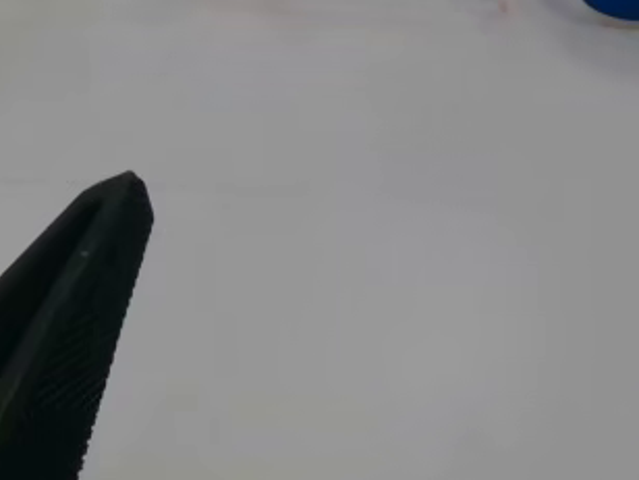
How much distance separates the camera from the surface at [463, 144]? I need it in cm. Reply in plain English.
Relative to the camera, the surface at [463, 144] sits at a depth of 36.9 cm.

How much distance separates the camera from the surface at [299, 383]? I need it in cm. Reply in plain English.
Relative to the camera, the surface at [299, 383] sits at a depth of 26.1 cm.

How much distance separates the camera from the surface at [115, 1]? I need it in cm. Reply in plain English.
Relative to the camera, the surface at [115, 1] sits at a depth of 46.3 cm.

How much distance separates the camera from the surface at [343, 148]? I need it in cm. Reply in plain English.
Relative to the camera, the surface at [343, 148] sits at a depth of 36.1 cm.

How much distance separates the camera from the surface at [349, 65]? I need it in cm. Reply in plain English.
Relative to the camera, the surface at [349, 65] sits at a depth of 42.0 cm.

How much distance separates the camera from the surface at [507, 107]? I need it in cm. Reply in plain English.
Relative to the camera, the surface at [507, 107] sits at a depth of 39.6 cm.

